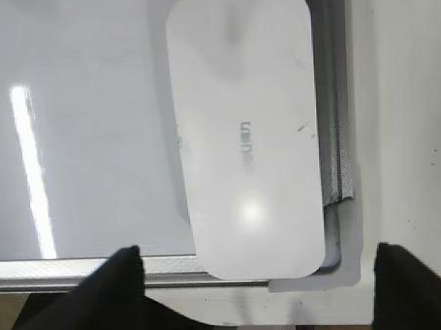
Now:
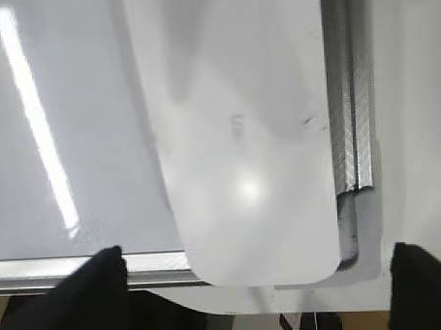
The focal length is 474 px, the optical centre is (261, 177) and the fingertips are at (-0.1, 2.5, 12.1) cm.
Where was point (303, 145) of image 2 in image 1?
[297, 149]
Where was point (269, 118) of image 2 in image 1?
[270, 126]
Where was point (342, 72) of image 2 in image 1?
[329, 105]
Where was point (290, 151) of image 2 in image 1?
[285, 155]
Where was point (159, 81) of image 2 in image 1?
[185, 91]
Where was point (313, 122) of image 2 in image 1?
[305, 130]
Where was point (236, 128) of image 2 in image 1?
[244, 133]
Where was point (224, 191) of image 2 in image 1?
[231, 190]
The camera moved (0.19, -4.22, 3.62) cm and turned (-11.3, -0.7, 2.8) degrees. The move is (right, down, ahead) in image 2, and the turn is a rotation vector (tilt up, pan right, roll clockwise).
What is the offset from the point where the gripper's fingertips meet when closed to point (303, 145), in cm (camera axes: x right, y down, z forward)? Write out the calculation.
In image 1: (297, 149)
Lens distortion: small
With the camera's turn undone = (297, 149) rotated by (11.3, 0.7, -2.8) degrees = (300, 51)
Disparity in y = 51 - 145 = -94 px
Pixels from centre = 51 - 177 = -126 px
Depth = (focal length * move down - pixels from centre * move ahead) / disparity = (474 * (-4.22) - (-126) * 3.62) / (-94) = (-2000.28 - (-456.12)) / (-94) = -1544.16 / (-94) = 16.4 cm
Right of the camera = (x - centre x) * depth / focal length = (303 - 261) * 16.4 / 474 = 1.5 cm
Down from the camera = (y - centre y) * depth / focal length = (145 - 177) * 16.4 / 474 = -1.1 cm
From the fingertips = (right, down, depth) - fingertips = (1.5, -1.1, 16.4) - (-0.1, 2.5, 12.1) = (1.6, -3.6, 4.3) cm
If I closed now, would that point be between the fingertips? no
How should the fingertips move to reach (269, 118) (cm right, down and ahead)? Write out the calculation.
In image 1: (270, 126)
Lens distortion: small
With the camera's turn undone = (270, 126) rotated by (11.3, 0.7, -2.8) degrees = (271, 28)
Disparity in y = 28 - 118 = -90 px
Pixels from centre = 28 - 177 = -149 px
Depth = (focal length * move down - pixels from centre * move ahead) / disparity = (474 * (-4.22) - (-149) * 3.62) / (-90) = (-2000.28 - (-539.38)) / (-90) = -1460.9 / (-90) = 16.2 cm
Right of the camera = (x - centre x) * depth / focal length = (269 - 261) * 16.2 / 474 = 0.3 cm
Down from the camera = (y - centre y) * depth / focal length = (118 - 177) * 16.2 / 474 = -2.0 cm
From the fingertips = (right, down, depth) - fingertips = (0.3, -2.0, 16.2) - (-0.1, 2.5, 12.1) = (0.4, -4.5, 4.1) cm
If I closed now, would that point be between the fingertips? no
